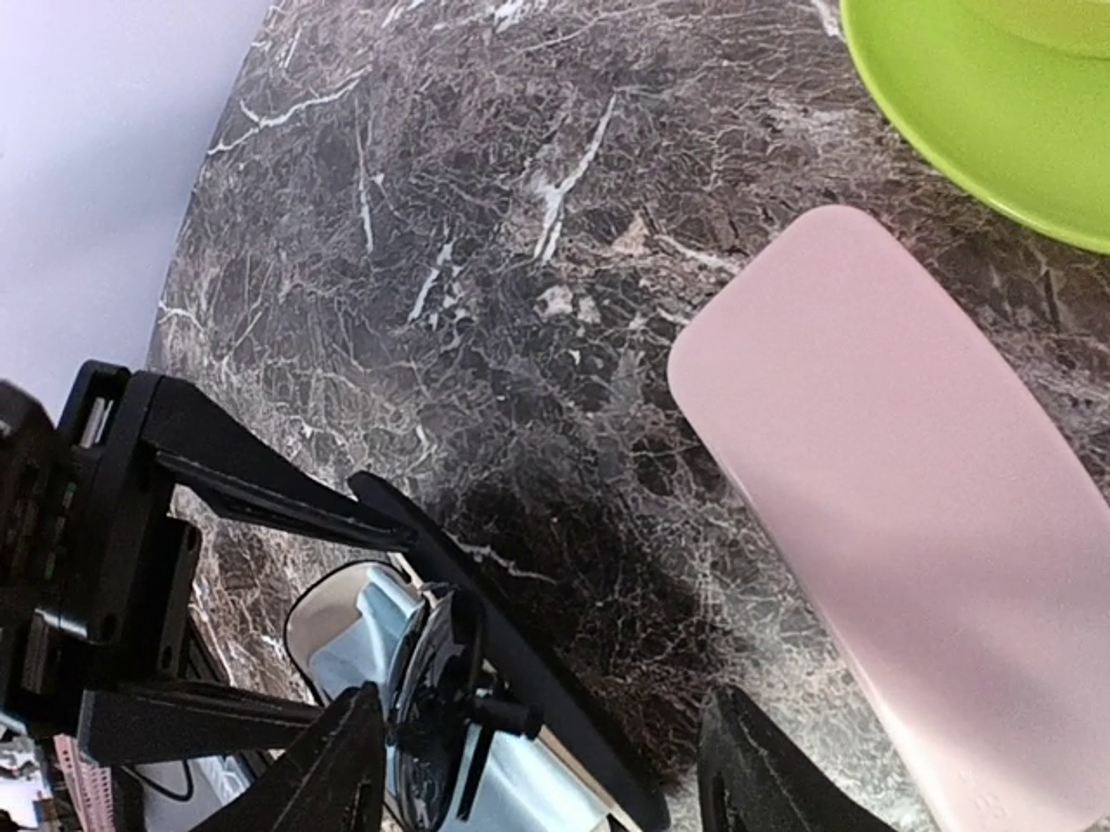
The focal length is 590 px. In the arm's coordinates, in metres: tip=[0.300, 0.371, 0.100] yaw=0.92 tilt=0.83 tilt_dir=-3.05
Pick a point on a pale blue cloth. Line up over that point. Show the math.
Pale blue cloth: at (529, 793)
Going straight down, the gripper lands at: (720, 622)
Gap right in the picture ~ -0.060 m
Gap up in the picture ~ -0.067 m
Picture right, in the arm's axes = (cos(yaw), sin(yaw)) = (cos(0.92), sin(0.92)) = (0.606, 0.796)
Picture up, in the arm's axes = (-sin(yaw), cos(yaw)) = (-0.796, 0.606)
Move = gap right * picture right + gap up * picture up = -0.060 * (0.606, 0.796) + (-0.067) * (-0.796, 0.606) = (0.017, -0.088) m
Target = tip + move = (0.300, 0.371) + (0.017, -0.088) = (0.317, 0.283) m
Length of the move = sqrt(0.017**2 + (-0.088)**2) = 0.090 m
Lined up before the move (within 0.02 m)? 0.090 >= 0.02, so no
